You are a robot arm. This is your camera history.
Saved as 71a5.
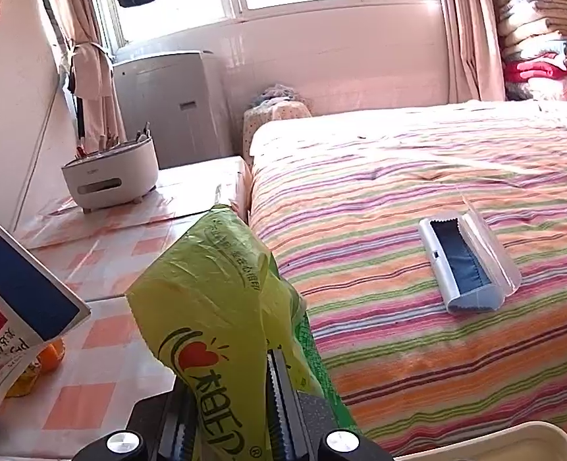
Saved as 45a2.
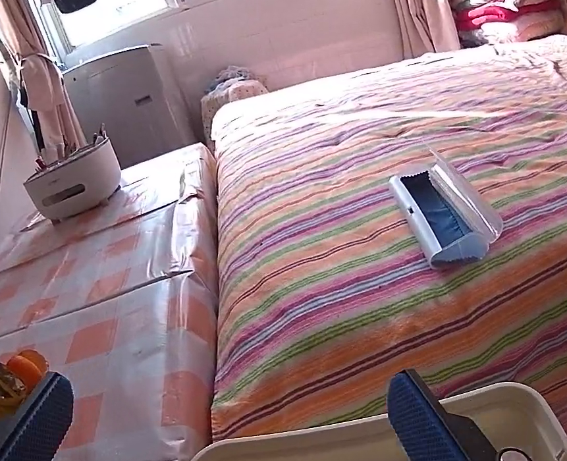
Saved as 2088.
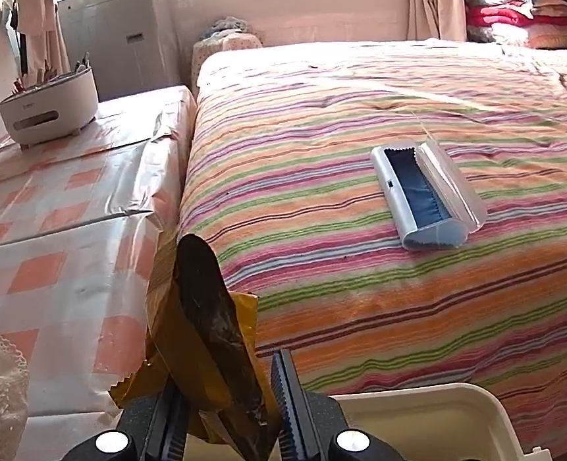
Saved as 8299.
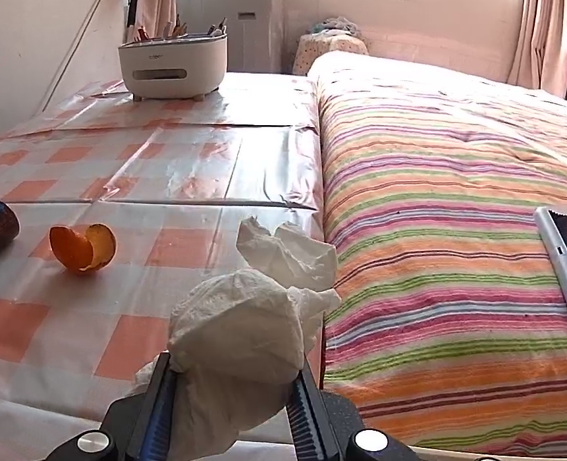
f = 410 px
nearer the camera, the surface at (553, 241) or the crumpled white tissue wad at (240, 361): The crumpled white tissue wad at (240, 361).
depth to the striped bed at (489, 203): 41.1 centimetres.
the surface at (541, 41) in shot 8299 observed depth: 202.1 centimetres.
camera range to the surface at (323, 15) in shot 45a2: 246.1 centimetres.
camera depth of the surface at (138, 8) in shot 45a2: 230.3 centimetres.
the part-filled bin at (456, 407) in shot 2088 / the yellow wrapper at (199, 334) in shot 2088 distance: 17.3 centimetres.
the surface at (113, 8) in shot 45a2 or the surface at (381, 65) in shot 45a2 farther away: The surface at (381, 65) in shot 45a2.
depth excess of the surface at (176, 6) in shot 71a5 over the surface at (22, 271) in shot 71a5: 228.8 centimetres.
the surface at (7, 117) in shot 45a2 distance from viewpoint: 131.7 centimetres.
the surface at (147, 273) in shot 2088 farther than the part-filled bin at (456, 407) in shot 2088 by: 14.2 centimetres.
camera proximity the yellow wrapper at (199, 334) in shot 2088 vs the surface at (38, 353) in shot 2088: The yellow wrapper at (199, 334) in shot 2088.
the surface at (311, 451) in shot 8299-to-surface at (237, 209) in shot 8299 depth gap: 30.9 centimetres.
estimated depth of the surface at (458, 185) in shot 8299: 44.4 centimetres.
